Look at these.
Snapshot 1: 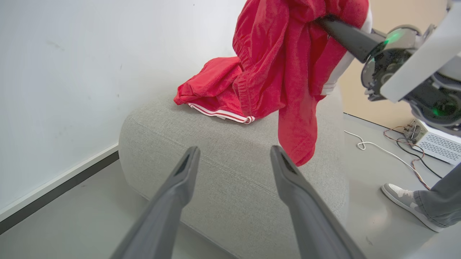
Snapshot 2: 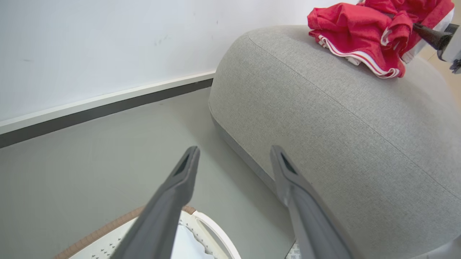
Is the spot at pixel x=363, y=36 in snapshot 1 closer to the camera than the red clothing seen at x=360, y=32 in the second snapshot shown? Yes
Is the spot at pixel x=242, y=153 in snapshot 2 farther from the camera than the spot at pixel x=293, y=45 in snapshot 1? Yes
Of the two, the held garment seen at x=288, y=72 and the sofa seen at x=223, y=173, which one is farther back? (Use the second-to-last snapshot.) The sofa
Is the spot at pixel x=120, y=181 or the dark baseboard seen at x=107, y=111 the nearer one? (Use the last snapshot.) The spot at pixel x=120, y=181
